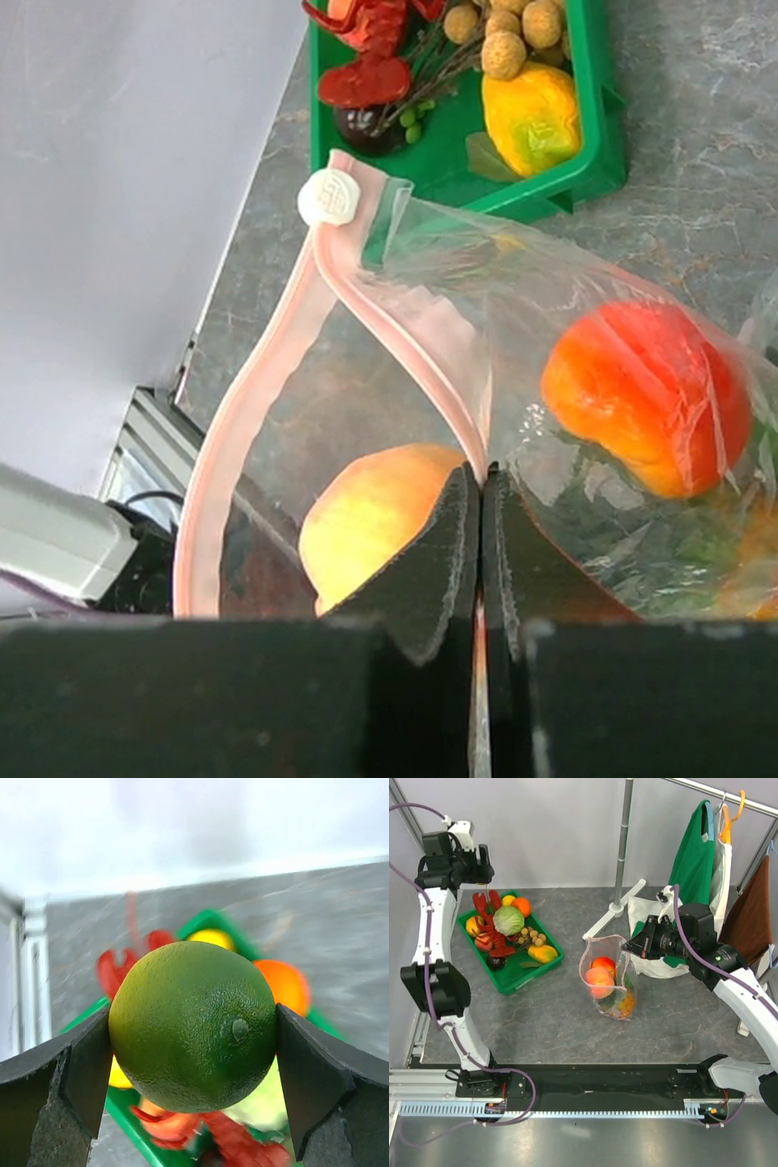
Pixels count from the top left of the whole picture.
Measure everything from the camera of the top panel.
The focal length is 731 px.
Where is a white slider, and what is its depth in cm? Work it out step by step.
Location: (326, 196)
Edges: (298, 197), (358, 197)
Apparent span = 358 - 298 = 60 px
Physical span ≈ 1.6 cm
Depth = focal length · physical span / apparent span = 731 · 1.6 / 60 = 19.5 cm
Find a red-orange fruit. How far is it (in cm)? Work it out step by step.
Location: (645, 393)
Edges: (609, 450), (699, 330)
Apparent span = √((699 - 609)² + (450 - 330)²) = 150 px
Physical span ≈ 5.5 cm
Depth = focal length · physical span / apparent span = 731 · 5.5 / 150 = 26.8 cm
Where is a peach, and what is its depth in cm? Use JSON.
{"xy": [375, 523], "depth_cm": 22.9}
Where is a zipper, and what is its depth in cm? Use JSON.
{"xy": [259, 384], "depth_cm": 21.6}
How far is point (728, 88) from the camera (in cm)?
42.6
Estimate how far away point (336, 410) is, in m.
0.229
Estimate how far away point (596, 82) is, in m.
0.414
